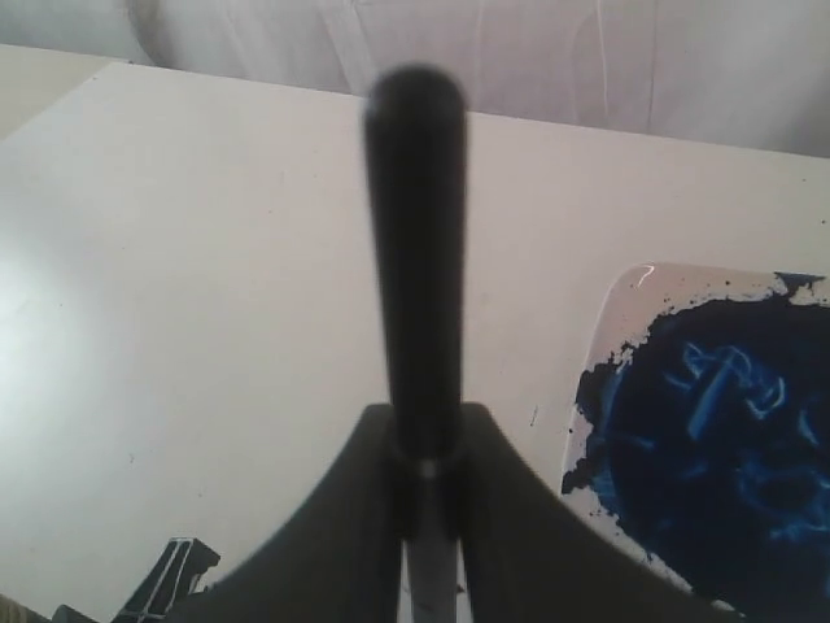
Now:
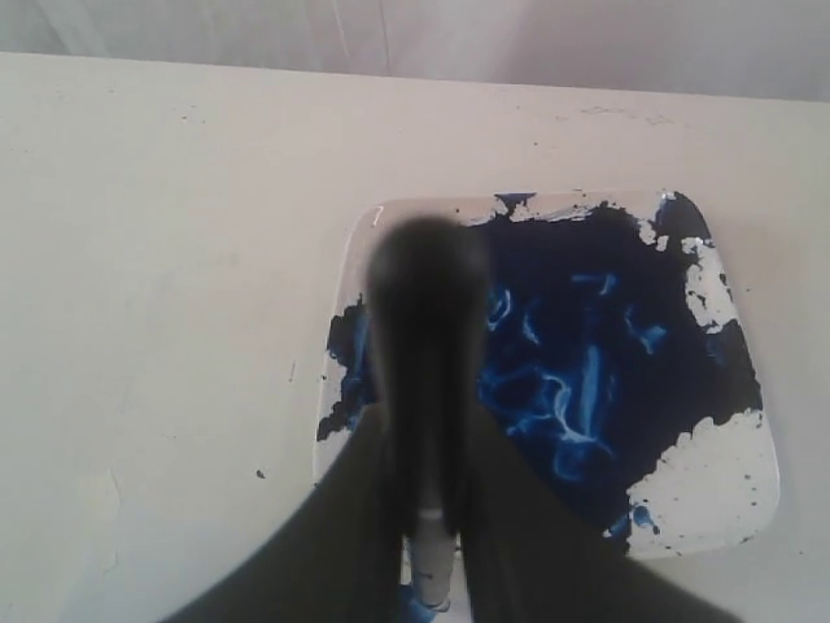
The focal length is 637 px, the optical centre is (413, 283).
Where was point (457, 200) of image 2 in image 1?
[729, 272]
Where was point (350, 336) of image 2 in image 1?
[598, 393]
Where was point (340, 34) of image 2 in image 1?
[605, 91]
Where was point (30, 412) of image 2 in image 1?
[298, 404]
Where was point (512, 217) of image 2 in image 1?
[793, 299]
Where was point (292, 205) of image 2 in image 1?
[545, 253]
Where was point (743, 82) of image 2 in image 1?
out of view
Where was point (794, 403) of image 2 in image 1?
out of view
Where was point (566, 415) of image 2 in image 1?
out of view
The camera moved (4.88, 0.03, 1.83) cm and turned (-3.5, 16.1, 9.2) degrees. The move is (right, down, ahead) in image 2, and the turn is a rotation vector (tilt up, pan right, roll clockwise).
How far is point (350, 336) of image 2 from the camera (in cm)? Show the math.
In image 1: (598, 393)
Lens distortion: small
With the camera's turn undone = (598, 393) rotated by (3.5, -16.1, -9.2) degrees = (425, 334)
Parallax in x = 425 − 350 = 75 px
Pixels from centre = 425 − 413 = 12 px
Depth = (focal length × move right − pixels from centre × move ahead) / parallax = (637 × 4.88 − 12 × 1.83) / 75 = (3108.56 − 21.96) / 75 = 3086.6 / 75 = 41.2 cm
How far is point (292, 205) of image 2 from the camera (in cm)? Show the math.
In image 1: (545, 253)
Lens distortion: small
With the camera's turn undone = (545, 253) rotated by (3.5, -16.1, -9.2) degrees = (355, 208)
Parallax in x = 355 − 292 = 63 px
Pixels from centre = 355 − 413 = -58 px
Depth = (focal length × move right − pixels from centre × move ahead) / parallax = (637 × 4.88 − (-58) × 1.83) / 63 = (3108.56 − (-106.14)) / 63 = 3214.7 / 63 = 51.0 cm
